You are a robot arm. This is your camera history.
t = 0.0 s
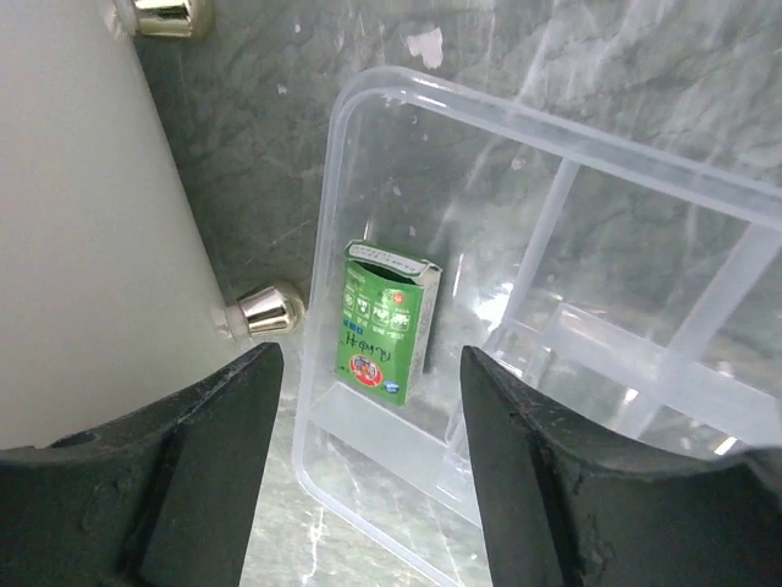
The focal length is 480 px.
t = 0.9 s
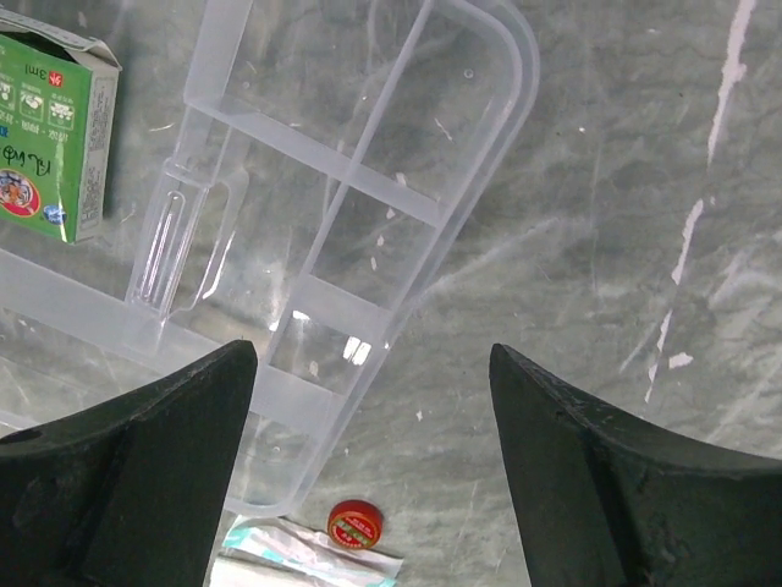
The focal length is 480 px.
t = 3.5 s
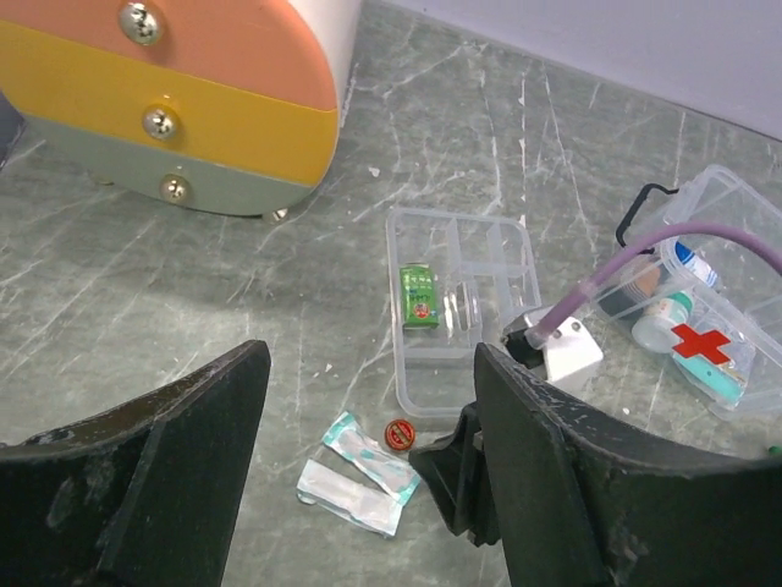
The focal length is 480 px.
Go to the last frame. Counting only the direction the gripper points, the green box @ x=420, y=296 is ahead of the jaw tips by 0.21 metres.
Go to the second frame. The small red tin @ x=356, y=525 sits 0.12 metres from the gripper's fingertips.
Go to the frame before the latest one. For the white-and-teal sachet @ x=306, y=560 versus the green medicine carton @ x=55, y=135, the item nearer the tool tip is the green medicine carton.
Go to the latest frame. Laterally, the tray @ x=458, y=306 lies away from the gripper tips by 0.07 metres right.
